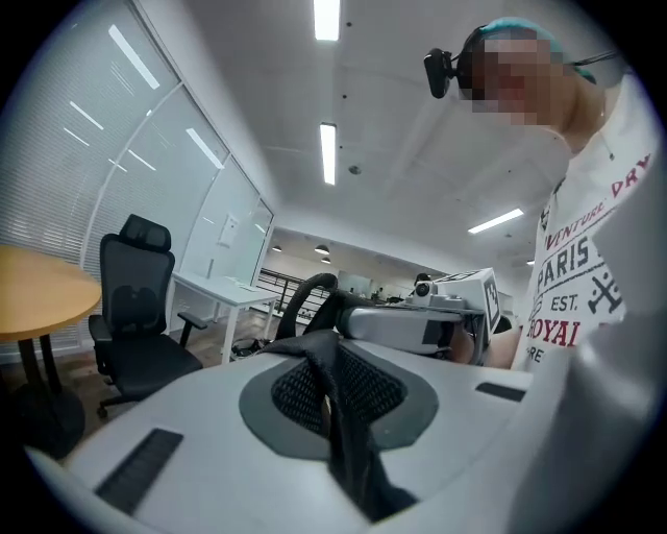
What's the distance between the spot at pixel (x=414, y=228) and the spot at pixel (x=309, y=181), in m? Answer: 2.712 meters
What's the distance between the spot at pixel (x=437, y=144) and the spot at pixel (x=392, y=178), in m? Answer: 1.144 meters
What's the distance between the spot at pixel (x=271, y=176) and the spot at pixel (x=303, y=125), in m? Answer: 1.168 meters
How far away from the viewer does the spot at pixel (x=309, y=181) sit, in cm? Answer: 318.7 centimeters
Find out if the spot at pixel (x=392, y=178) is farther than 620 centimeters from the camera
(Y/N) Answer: N
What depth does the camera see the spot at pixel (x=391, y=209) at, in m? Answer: 3.578 meters
